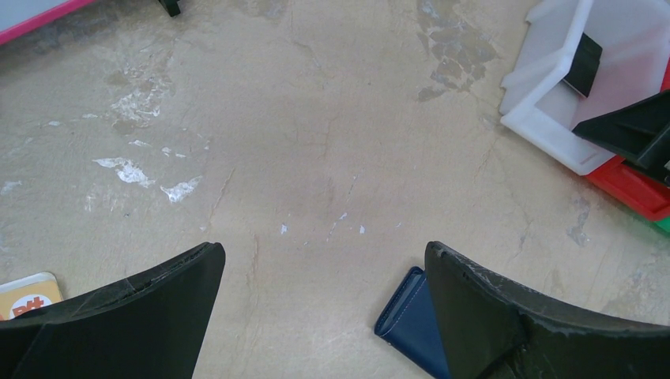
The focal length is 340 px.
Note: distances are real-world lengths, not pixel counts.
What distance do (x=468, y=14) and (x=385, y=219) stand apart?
239 mm

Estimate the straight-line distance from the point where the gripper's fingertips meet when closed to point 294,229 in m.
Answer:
0.146

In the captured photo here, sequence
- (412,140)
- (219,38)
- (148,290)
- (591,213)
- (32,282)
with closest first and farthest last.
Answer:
(148,290) < (32,282) < (219,38) < (412,140) < (591,213)

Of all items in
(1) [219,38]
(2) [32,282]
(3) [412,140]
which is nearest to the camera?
(2) [32,282]

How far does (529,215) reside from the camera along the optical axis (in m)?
0.371

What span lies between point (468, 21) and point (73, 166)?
1.267 feet

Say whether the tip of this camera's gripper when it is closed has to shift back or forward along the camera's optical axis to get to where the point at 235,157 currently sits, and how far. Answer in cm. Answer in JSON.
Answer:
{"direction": "forward", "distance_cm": 13.0}

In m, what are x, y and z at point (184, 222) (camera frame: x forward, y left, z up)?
(0.264, 0.122, -0.023)

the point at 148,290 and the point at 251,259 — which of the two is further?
the point at 251,259

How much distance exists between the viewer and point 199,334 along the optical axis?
0.123 m

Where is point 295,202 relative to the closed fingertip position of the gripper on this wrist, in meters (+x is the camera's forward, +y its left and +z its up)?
(0.144, 0.031, 0.017)

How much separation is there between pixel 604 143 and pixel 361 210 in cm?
23.1

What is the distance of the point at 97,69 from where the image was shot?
25.1cm

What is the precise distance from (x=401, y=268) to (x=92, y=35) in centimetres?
31.5

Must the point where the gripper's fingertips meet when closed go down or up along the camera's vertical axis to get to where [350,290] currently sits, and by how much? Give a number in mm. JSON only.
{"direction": "down", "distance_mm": 62}

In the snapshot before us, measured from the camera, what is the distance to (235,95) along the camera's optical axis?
0.281m

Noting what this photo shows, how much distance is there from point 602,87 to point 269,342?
0.442 metres

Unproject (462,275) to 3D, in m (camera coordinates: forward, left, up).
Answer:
(0.105, -0.038, -0.026)

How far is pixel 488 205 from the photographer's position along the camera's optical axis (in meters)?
0.355

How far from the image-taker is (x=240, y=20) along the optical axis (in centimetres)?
28.5

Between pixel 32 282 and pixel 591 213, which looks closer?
pixel 32 282

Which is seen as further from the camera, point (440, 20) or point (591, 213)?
point (591, 213)

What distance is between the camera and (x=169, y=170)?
262mm

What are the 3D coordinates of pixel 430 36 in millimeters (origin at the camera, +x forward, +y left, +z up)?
(344, -92, 159)

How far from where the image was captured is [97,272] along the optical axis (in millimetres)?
244

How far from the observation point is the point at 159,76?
26.3 centimetres

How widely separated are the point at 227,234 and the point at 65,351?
215 mm
